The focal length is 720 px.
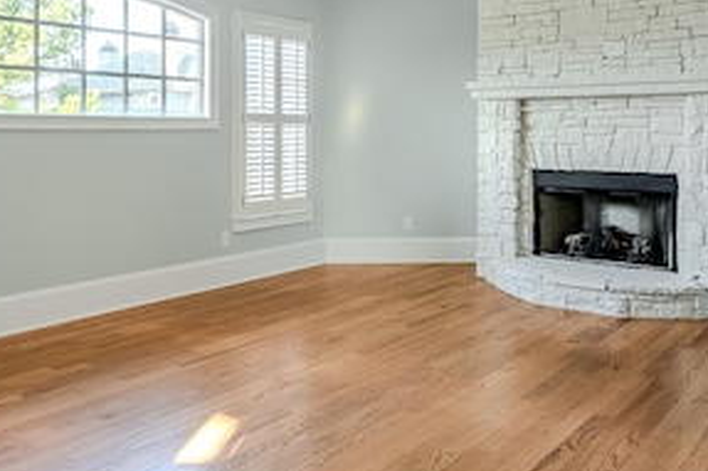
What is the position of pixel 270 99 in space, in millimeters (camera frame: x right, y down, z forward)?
(-778, -1239, 6388)

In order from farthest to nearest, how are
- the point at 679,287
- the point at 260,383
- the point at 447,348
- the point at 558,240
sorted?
1. the point at 558,240
2. the point at 679,287
3. the point at 447,348
4. the point at 260,383

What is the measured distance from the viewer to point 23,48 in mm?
4319

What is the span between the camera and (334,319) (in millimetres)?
5102

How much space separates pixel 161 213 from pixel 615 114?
11.7 feet

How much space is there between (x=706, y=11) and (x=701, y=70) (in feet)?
1.38

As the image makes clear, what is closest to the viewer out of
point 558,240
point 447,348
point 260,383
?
point 260,383

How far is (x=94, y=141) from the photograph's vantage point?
4.81 m

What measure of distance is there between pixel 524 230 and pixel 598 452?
10.8 ft

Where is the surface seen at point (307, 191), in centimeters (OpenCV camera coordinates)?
(-48, -44, 690)

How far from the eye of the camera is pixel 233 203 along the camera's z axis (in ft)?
19.9

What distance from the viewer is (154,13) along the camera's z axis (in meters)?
5.23

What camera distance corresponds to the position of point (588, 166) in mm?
5991

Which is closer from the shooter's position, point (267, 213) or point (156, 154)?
point (156, 154)

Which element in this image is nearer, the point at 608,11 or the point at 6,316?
the point at 6,316

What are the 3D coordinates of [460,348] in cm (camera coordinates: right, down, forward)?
(59, 65, 452)

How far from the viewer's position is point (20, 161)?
434 cm

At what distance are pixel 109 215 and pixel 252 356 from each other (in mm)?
1614

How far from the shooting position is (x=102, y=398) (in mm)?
3460

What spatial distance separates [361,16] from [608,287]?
3360 mm

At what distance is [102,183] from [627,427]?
3472 mm

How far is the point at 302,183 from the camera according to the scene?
6840mm

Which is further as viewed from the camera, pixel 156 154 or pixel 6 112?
pixel 156 154
